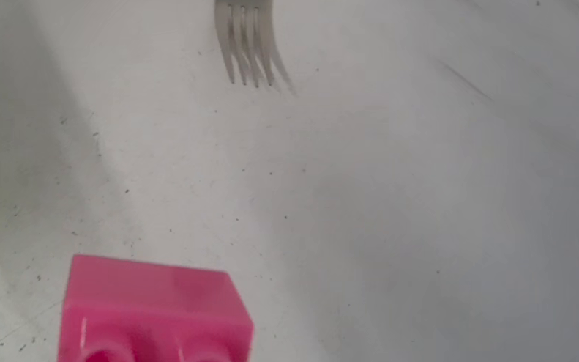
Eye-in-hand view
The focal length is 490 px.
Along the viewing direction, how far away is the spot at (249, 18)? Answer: 23.8cm
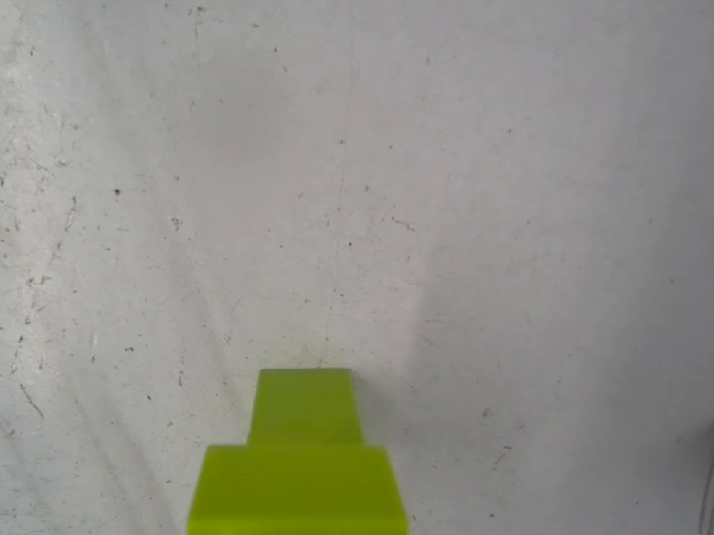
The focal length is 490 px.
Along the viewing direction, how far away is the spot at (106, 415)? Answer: 16.1cm
